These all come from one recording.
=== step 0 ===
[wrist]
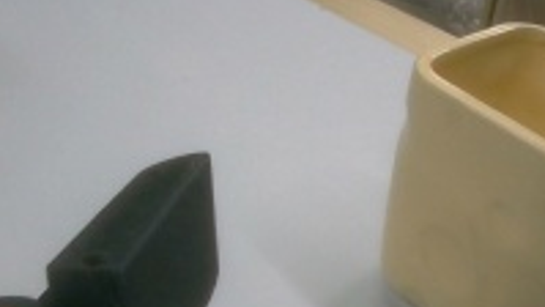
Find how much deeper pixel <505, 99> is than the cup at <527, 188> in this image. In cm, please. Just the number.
7.0
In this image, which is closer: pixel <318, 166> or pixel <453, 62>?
pixel <453, 62>
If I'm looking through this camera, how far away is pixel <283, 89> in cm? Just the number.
40.3
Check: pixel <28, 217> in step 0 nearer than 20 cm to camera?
Nope
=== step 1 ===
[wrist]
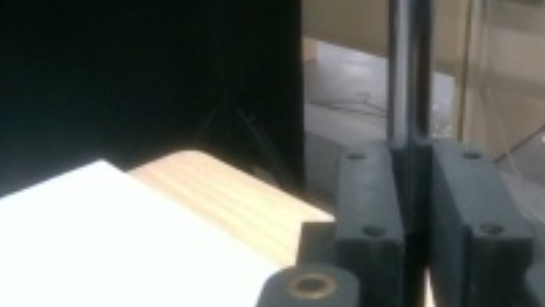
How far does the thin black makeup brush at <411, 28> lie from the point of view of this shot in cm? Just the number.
9.3
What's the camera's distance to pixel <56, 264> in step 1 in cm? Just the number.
44.9
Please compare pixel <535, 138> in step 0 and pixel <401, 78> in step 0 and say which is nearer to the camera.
pixel <535, 138> in step 0
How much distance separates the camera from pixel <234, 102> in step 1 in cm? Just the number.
149.2
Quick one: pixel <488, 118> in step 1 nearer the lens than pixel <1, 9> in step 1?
Nope
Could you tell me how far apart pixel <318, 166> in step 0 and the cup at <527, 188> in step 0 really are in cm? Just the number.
16.9
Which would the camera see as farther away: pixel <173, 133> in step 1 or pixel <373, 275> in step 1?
pixel <173, 133> in step 1
